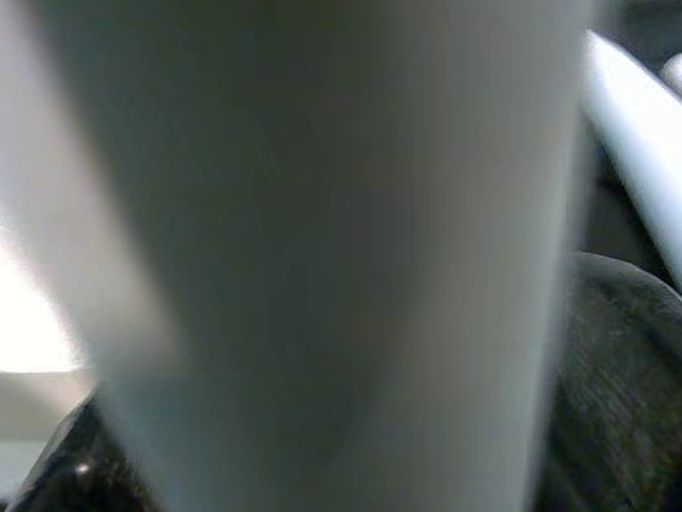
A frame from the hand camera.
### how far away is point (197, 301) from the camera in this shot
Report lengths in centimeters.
6 centimeters

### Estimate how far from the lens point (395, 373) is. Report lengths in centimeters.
7 centimeters

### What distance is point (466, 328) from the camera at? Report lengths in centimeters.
6 centimeters

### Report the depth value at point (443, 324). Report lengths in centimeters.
6 centimeters

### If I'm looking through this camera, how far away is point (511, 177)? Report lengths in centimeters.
5 centimeters

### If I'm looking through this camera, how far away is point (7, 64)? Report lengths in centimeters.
6 centimeters

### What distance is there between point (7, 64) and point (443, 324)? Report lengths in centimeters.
7 centimeters

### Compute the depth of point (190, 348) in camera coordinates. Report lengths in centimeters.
6 centimeters

